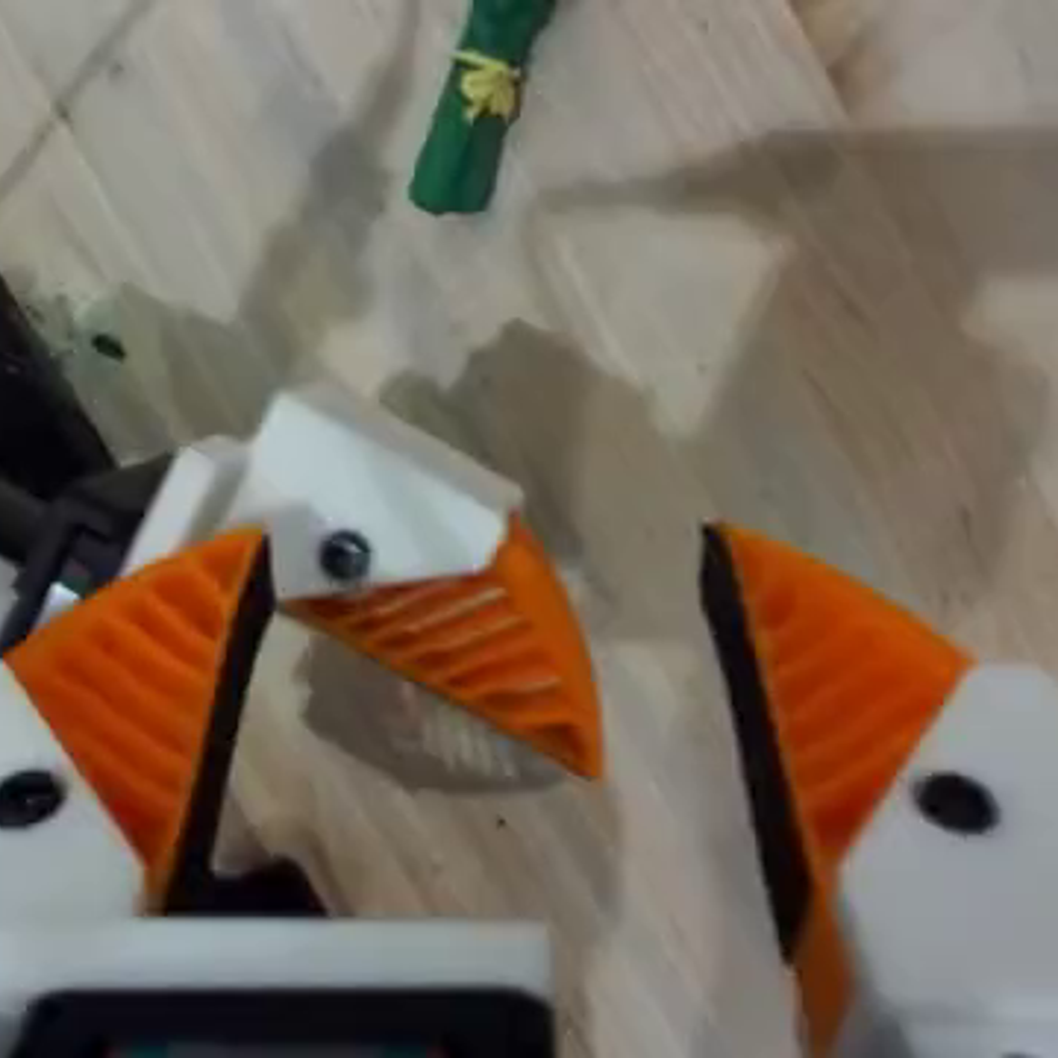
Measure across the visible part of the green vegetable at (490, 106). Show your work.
Real size ≈ 2.6 cm
Edges: (440, 90), (519, 116)
Size in pixels = sqrt((519 - 440)^2 + (116 - 90)^2) = 83 px
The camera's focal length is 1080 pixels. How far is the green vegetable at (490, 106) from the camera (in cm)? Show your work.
Distance from the camera = focal length * real size / size in pixels = 1080 * 2.6 / 83 = 33.8 cm
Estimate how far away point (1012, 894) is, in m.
0.11
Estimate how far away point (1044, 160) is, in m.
0.31
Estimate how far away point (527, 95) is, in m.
0.35
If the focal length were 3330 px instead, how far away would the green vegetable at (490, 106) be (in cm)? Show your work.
Distance from the camera = focal length * real size / size in pixels = 3330 * 2.6 / 83 = 104.3 cm
